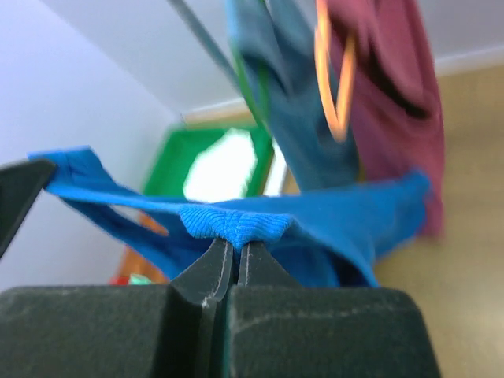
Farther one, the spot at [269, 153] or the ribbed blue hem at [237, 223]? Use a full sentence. Ranking the spot at [269, 153] and the ribbed blue hem at [237, 223] by depth, the farther comes out as the spot at [269, 153].
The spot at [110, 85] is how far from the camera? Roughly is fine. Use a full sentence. The camera sees the spot at [110, 85] at a depth of 88 centimetres.
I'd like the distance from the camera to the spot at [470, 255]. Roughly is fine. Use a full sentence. The camera sees the spot at [470, 255] at a depth of 46 centimetres.
